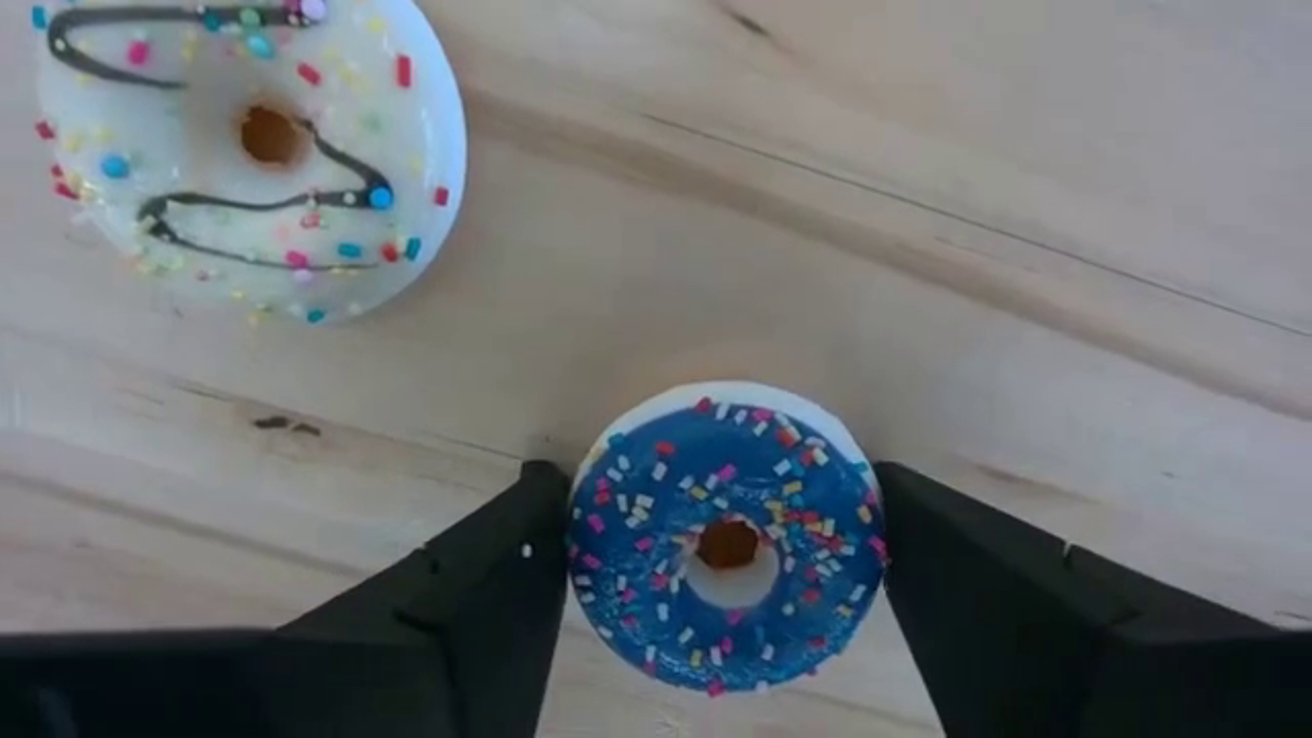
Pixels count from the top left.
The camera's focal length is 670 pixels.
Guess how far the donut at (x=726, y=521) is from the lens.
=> 9.8 centimetres
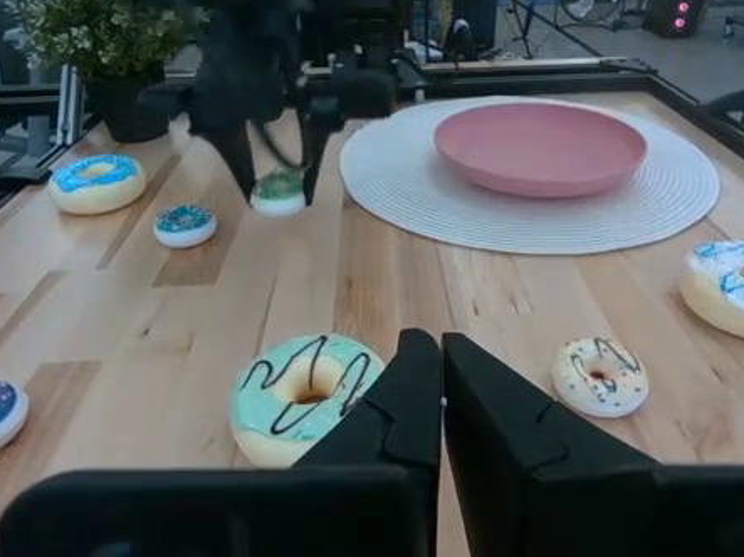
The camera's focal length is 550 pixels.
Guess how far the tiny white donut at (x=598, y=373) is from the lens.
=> 28.9 centimetres
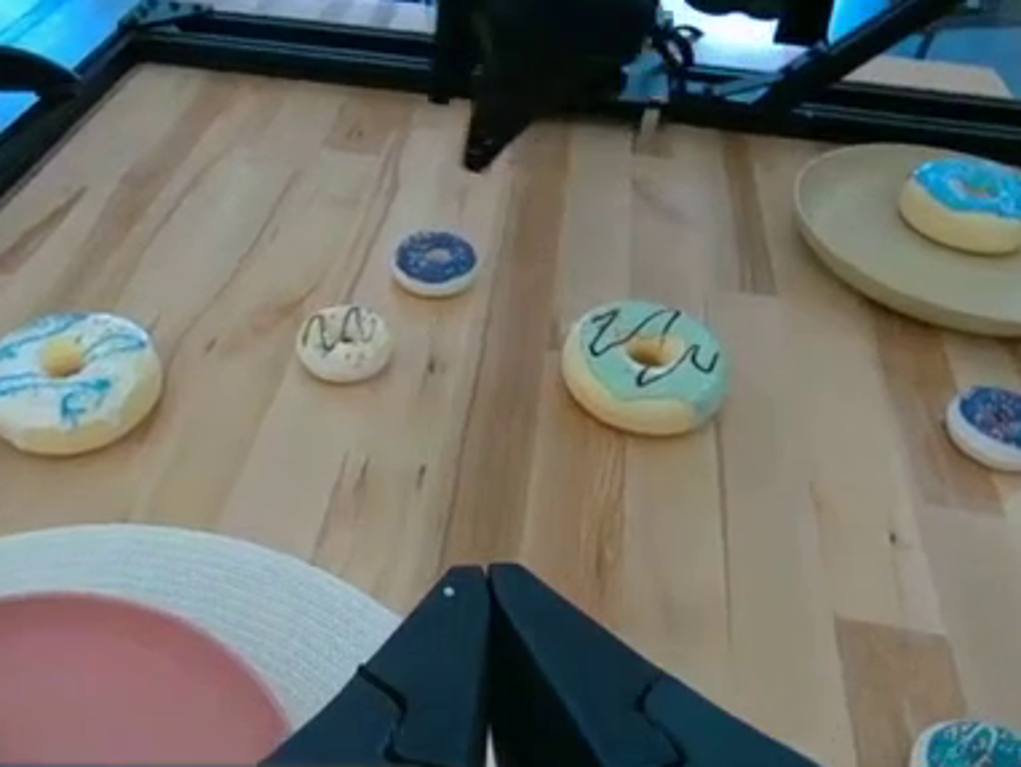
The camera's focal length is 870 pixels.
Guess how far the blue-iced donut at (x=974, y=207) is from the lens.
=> 53.0 centimetres
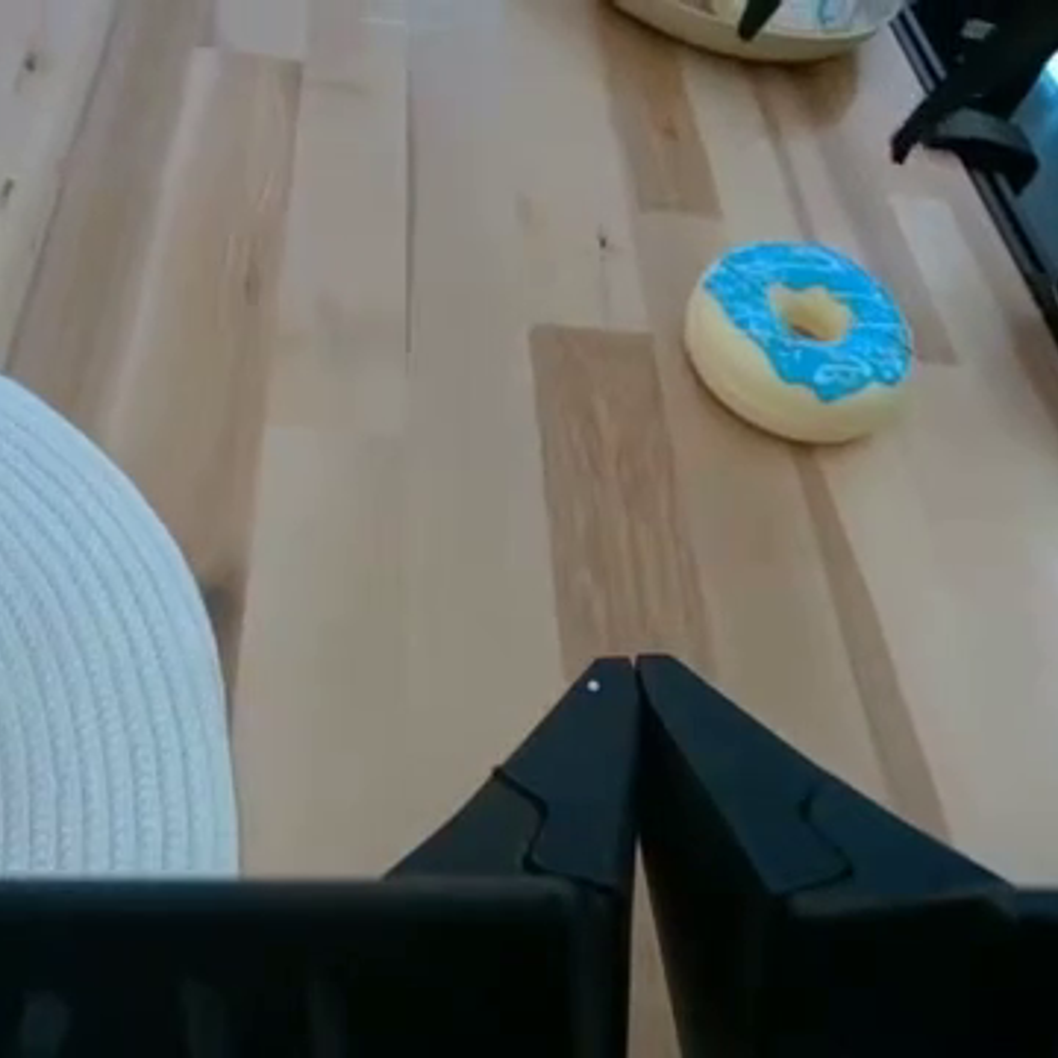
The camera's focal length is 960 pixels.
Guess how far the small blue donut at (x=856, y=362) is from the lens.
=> 32.3 centimetres
